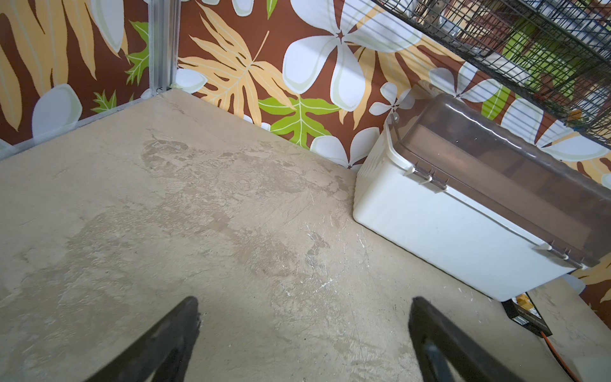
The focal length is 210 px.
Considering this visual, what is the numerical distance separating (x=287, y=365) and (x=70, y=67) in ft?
1.50

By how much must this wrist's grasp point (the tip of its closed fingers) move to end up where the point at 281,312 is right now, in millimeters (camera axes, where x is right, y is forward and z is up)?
(-23, 130, -70)

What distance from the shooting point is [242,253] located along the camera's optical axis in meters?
0.25

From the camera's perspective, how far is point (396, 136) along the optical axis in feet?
1.05

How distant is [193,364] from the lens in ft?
0.55

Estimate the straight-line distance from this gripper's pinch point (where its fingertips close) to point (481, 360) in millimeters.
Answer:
61

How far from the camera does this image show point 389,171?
0.31 m

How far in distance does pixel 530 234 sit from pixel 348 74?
0.39m

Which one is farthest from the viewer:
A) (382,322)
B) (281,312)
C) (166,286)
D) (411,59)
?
(411,59)

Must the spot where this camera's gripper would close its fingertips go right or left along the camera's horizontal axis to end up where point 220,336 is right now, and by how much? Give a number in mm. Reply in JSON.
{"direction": "left", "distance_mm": 73}

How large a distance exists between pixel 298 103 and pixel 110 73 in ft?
1.12

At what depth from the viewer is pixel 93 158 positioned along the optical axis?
259 mm

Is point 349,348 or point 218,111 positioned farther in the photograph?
point 218,111

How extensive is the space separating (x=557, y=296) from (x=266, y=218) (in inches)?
28.32

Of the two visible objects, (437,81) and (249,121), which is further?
(249,121)

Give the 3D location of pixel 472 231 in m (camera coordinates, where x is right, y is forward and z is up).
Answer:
(0.252, 0.322, -0.061)

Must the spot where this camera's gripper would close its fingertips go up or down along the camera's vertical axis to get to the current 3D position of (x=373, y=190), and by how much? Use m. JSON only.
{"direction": "up", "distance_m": 0.047}

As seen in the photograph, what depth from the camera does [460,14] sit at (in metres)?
0.38

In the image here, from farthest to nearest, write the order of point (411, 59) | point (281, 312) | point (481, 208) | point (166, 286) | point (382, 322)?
point (411, 59), point (481, 208), point (382, 322), point (281, 312), point (166, 286)

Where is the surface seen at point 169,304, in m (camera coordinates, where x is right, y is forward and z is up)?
(-0.118, 0.189, -0.096)

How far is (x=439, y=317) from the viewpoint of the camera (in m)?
0.08

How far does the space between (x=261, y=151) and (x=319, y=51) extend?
8.84 inches

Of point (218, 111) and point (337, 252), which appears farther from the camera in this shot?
point (218, 111)

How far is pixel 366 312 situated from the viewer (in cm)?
26.5

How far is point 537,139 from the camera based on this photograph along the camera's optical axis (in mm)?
483

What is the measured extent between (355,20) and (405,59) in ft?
0.40

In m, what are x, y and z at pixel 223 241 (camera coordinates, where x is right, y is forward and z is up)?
(-0.096, 0.253, -0.058)
